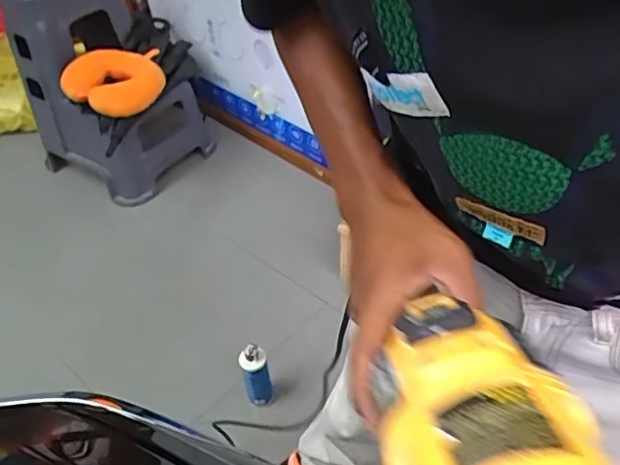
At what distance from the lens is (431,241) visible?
1.195 feet

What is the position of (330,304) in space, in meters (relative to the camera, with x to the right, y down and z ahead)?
(0.057, 0.199, 1.587)

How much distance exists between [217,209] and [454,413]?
2.097 meters

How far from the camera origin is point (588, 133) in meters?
0.270

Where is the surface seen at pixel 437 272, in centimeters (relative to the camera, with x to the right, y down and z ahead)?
(7.9, 2.5, 35.6)

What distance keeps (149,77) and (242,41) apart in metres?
0.362

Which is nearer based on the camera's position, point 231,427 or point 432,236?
point 432,236

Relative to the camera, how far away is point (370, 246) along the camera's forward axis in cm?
37.4

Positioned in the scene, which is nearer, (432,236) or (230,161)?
(432,236)

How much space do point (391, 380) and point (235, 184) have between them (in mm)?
2064

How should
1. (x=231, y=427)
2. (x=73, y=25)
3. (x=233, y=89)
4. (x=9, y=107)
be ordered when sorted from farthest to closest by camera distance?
1. (x=9, y=107)
2. (x=233, y=89)
3. (x=73, y=25)
4. (x=231, y=427)

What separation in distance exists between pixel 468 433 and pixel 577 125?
149 mm

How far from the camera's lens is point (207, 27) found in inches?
82.48

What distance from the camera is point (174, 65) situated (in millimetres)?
2046

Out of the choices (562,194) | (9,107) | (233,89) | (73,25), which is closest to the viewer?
(562,194)

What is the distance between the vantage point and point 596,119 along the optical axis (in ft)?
0.862

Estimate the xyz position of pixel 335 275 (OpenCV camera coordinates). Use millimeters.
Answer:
(72, 121, 1621)

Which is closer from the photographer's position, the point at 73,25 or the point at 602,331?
the point at 602,331

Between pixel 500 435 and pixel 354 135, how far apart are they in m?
0.244

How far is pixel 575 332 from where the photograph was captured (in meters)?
0.467

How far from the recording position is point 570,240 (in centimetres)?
34.9

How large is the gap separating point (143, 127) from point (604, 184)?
72.24 inches

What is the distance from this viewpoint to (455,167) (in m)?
0.337
